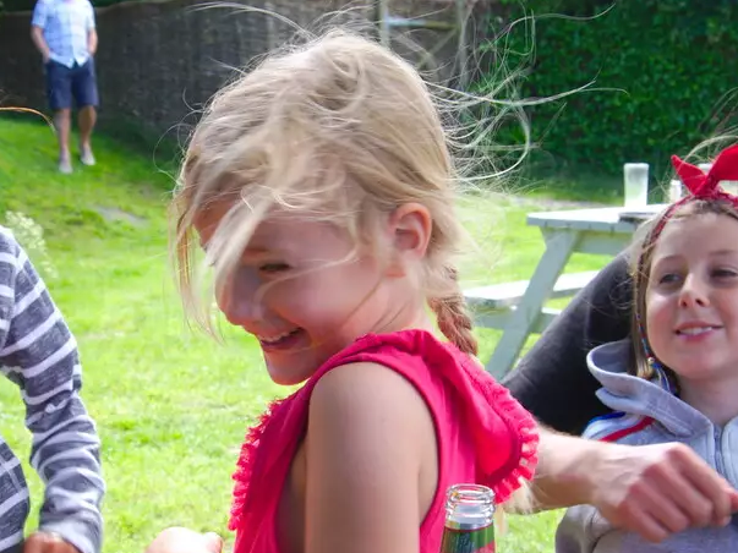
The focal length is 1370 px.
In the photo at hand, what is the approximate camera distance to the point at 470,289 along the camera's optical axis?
7657 mm

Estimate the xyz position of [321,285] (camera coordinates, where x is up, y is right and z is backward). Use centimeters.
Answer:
(-1, -6, -170)

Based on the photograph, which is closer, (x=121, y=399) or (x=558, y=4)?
(x=121, y=399)

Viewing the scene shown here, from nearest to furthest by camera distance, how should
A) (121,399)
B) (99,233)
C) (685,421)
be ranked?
(685,421) → (121,399) → (99,233)

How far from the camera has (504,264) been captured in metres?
10.6

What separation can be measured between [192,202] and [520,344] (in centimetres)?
551

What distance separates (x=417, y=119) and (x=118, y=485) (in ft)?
13.6

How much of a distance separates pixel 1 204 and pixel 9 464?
10.1 metres

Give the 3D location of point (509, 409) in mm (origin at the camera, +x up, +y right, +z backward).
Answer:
(-175, 184, -1803)

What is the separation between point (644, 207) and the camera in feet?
23.3

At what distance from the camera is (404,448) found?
4.99ft

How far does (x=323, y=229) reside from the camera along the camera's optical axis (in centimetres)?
170

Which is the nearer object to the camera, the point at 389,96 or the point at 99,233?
the point at 389,96

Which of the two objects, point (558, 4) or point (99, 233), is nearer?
point (99, 233)

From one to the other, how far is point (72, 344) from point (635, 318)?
1.15m

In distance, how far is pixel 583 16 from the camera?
17.0m

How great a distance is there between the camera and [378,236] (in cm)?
176

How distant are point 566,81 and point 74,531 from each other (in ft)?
50.4

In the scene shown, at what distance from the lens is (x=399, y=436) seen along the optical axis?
4.99 ft

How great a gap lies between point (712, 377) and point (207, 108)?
1.18 metres

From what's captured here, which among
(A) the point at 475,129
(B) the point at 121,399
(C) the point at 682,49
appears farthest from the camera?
(C) the point at 682,49

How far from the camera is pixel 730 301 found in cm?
248

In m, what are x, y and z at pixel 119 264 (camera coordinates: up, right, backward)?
(0.09, -2.02, -11.06)
